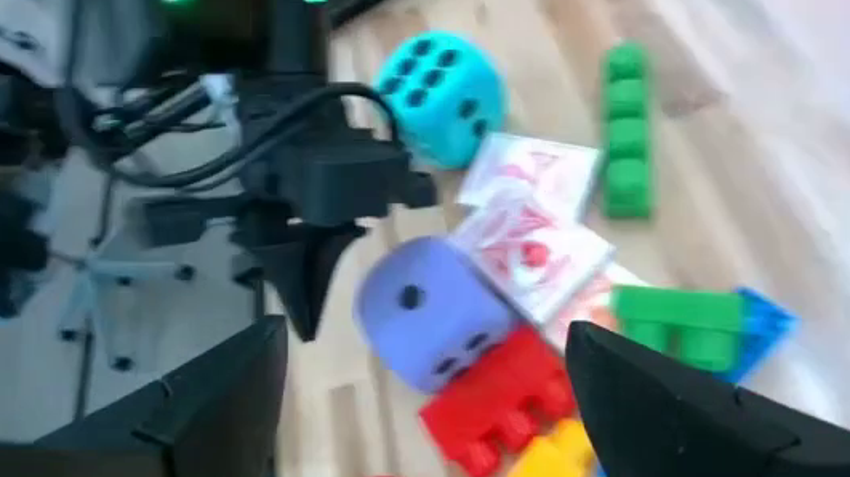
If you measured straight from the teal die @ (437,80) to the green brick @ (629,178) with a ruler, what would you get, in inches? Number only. 6.1
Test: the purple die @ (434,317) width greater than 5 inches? no
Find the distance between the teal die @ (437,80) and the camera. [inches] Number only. 15.6
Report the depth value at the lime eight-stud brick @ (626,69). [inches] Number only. 14.5
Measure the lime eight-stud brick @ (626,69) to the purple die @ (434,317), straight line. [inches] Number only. 8.9
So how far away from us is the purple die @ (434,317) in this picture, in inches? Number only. 12.5
